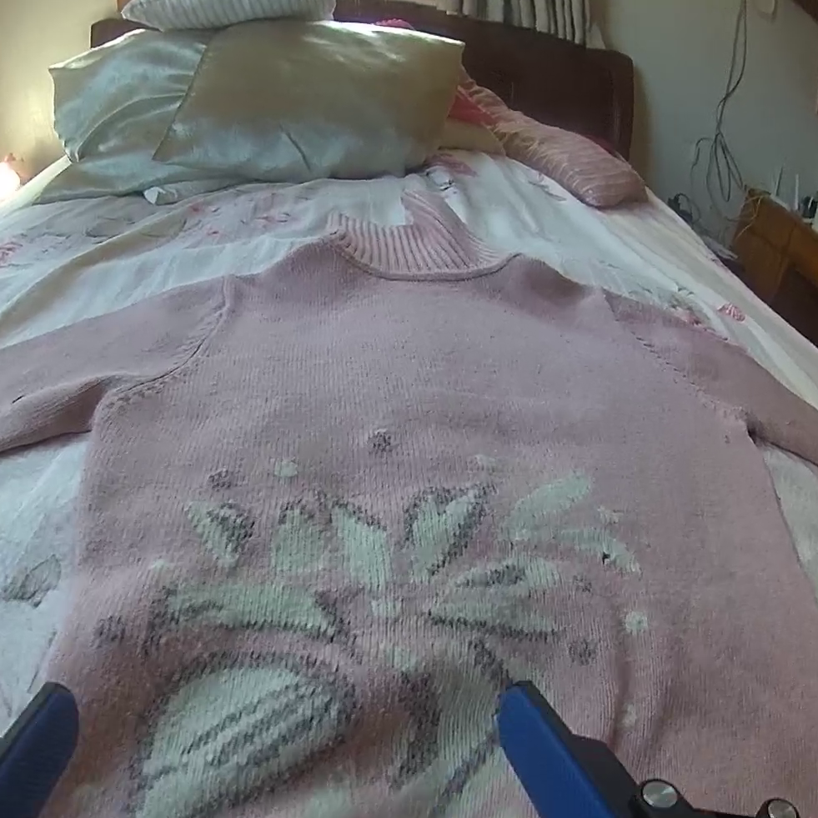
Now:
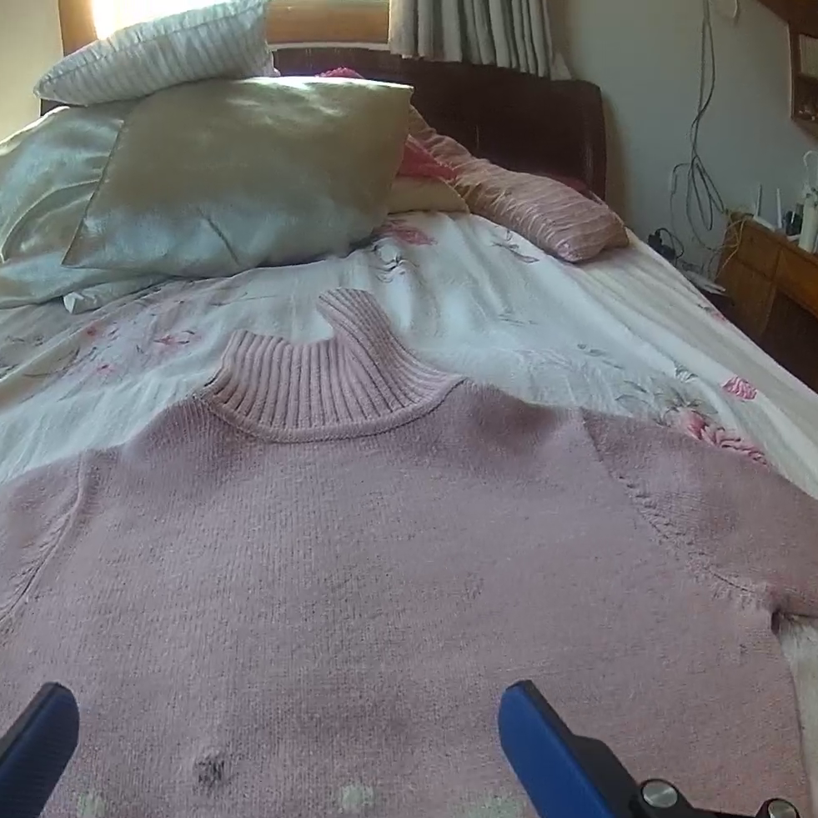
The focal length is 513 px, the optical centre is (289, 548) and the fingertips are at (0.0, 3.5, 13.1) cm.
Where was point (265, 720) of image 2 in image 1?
[415, 414]
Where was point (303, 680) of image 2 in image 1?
[436, 396]
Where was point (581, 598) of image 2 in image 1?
[611, 386]
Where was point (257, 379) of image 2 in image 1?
[363, 239]
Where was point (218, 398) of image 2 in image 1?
[341, 243]
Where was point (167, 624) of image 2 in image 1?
[328, 366]
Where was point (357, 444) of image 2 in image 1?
[445, 284]
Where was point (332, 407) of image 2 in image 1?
[423, 262]
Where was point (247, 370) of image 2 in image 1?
[354, 234]
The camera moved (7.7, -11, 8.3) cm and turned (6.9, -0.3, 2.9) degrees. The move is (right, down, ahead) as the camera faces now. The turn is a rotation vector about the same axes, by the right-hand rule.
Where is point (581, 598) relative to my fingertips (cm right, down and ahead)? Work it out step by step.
Same point in image 1: (611, 386)
Lens distortion: too large to triangulate
Depth ≈ 21.3 cm
Right of the camera ≈ 13.8 cm
Down from the camera ≈ 2.4 cm
From the fingertips = (right, down, depth) − fingertips = (13.8, 2.4, 21.3) − (0.0, 3.5, 13.1) = (13.8, -1.1, 8.2) cm
Is that point where the fingertips would close? no
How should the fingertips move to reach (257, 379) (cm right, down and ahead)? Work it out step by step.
Same point in image 1: (363, 239)
Lens distortion: too large to triangulate
Depth ≈ 33.4 cm
Right of the camera ≈ -2.2 cm
Down from the camera ≈ -11.4 cm
From the fingertips = (right, down, depth) − fingertips = (-2.2, -11.4, 33.4) − (0.0, 3.5, 13.1) = (-2.2, -14.9, 20.3) cm
Is that point where the fingertips would close? no
